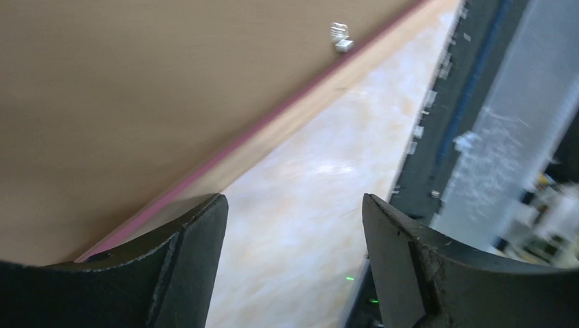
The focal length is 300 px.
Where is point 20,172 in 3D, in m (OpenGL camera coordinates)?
(-0.107, -0.003, -0.114)

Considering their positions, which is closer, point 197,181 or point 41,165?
point 41,165

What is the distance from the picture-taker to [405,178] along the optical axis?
301 millimetres

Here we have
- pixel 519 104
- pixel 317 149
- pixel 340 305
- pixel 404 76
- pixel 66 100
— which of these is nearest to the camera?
pixel 66 100

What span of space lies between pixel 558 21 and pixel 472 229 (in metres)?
0.32

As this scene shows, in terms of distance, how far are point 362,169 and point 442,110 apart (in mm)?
113

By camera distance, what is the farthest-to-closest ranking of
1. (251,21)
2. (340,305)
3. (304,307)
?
1. (340,305)
2. (304,307)
3. (251,21)

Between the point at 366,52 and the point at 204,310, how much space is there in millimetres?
174

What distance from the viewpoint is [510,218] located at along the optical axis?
62.2cm

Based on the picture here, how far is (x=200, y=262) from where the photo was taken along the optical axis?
0.11m

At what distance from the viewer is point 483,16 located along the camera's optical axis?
0.27 meters

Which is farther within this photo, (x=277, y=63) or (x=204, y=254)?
(x=277, y=63)

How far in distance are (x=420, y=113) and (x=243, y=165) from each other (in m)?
0.18

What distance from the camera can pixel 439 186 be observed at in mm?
351

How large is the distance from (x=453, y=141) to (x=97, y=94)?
33.0 cm

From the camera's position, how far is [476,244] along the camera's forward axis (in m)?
0.55

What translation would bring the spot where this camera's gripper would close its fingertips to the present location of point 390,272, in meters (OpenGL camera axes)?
(0.035, -0.021, 0.042)

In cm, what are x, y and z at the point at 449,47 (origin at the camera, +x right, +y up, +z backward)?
(13.8, 10.3, -26.0)

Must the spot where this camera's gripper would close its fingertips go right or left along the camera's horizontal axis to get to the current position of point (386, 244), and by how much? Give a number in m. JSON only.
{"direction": "right", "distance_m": 0.035}

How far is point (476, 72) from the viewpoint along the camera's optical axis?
297mm

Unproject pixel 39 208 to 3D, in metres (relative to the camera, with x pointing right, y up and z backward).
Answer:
(-0.107, -0.018, -0.122)

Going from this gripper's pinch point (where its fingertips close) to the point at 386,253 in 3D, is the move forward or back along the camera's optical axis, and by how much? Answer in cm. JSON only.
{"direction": "back", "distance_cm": 3.7}

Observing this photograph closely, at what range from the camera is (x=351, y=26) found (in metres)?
0.18

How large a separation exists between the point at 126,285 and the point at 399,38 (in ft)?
0.73

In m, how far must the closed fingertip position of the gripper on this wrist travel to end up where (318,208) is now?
0.09

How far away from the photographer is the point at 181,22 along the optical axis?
127 mm

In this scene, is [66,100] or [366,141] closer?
[66,100]
